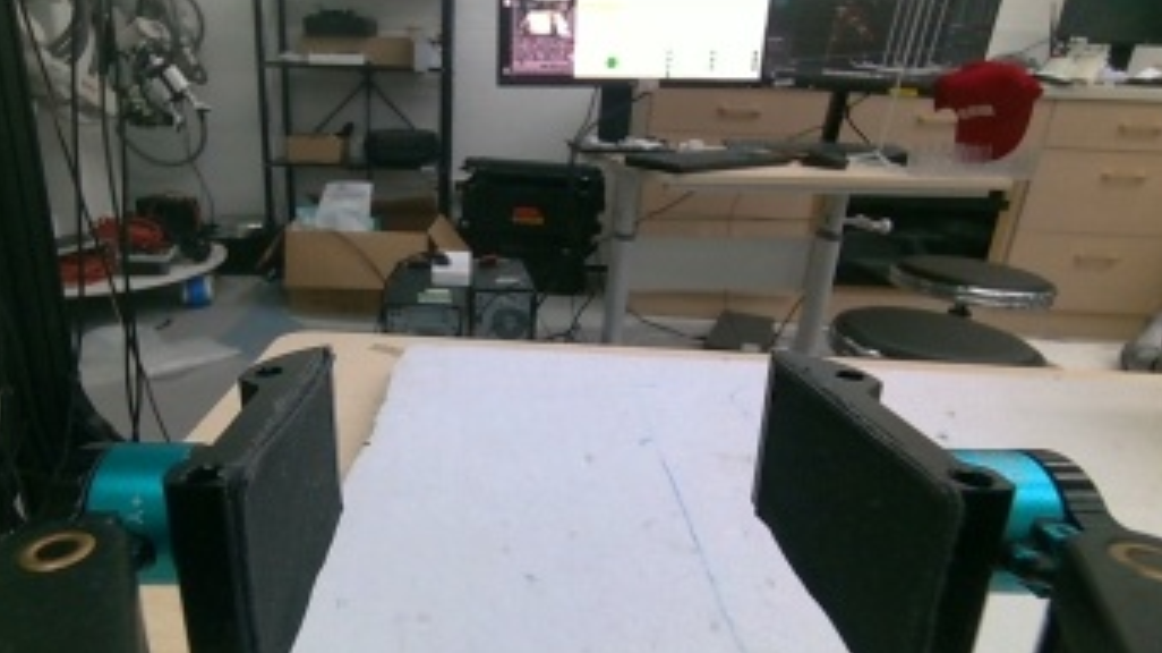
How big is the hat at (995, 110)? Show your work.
True size ≈ 18.7 cm
Edge pixels: (956, 71), (1021, 136)
Apparent size = √((1021 - 956)² + (136 - 71)²) = 92 px
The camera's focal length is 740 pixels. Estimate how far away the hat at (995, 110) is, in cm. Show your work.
Distance = focal length · true size / apparent size = 740 · 18.7 / 92 = 150.4 cm
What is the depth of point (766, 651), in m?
0.218
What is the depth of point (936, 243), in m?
2.639
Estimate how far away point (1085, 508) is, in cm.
7.4
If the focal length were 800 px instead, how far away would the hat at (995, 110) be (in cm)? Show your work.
Distance = focal length · true size / apparent size = 800 · 18.7 / 92 = 162.6 cm
